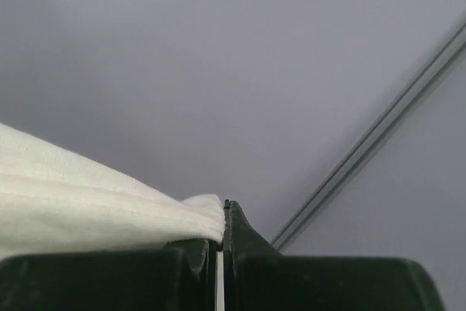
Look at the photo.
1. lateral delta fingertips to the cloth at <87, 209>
0.039 m left
